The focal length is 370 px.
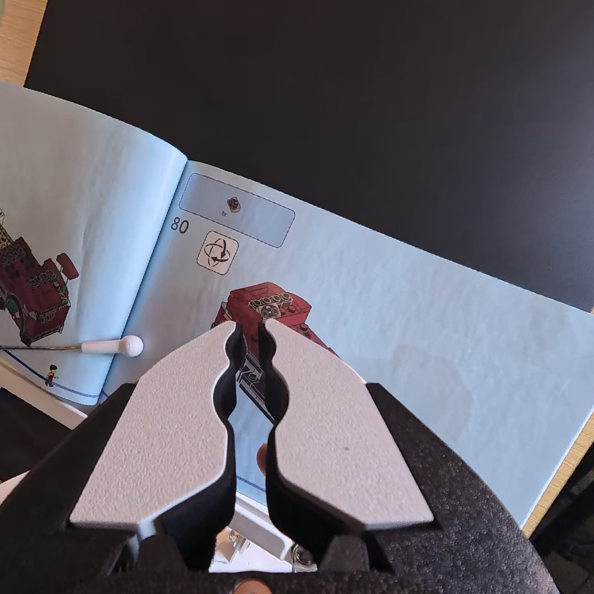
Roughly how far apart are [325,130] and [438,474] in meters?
0.141

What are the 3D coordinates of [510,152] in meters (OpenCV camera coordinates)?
(0.078, -0.051, 0.157)

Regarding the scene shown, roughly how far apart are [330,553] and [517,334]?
12.4 cm

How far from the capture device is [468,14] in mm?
163

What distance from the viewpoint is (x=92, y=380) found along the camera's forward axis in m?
0.162

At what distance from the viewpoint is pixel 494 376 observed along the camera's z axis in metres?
0.147

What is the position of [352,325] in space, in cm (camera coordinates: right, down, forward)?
(2.2, 1.3, 15.4)

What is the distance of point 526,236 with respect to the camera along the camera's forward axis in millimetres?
153

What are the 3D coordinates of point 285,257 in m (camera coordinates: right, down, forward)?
(-0.006, -0.015, 0.160)

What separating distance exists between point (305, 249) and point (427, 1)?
0.103 metres

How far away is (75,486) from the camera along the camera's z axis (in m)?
0.060

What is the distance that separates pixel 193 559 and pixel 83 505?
25.1 cm

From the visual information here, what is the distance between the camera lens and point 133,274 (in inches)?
6.49

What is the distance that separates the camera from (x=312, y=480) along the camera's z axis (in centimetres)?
6.7

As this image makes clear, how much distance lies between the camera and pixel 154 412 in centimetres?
8.0

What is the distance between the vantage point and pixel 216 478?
2.55 inches
